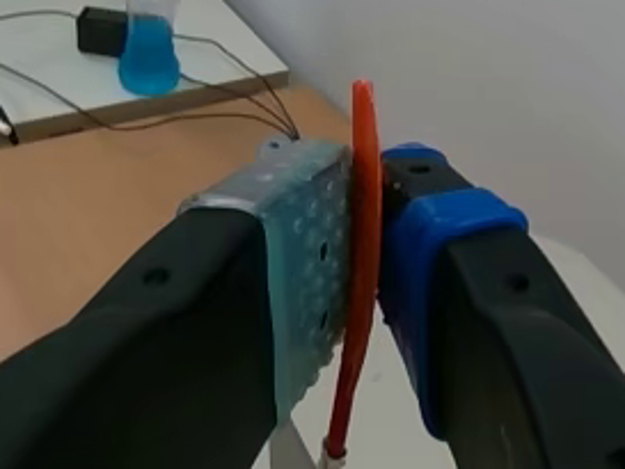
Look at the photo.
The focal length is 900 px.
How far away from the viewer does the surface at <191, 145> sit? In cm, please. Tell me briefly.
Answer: Looks like 104.2 cm.
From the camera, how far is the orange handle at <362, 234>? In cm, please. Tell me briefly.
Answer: Its depth is about 12.5 cm.
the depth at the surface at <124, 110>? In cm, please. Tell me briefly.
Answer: Looks like 106.6 cm.
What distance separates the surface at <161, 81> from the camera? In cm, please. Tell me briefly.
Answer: That's 108.8 cm.
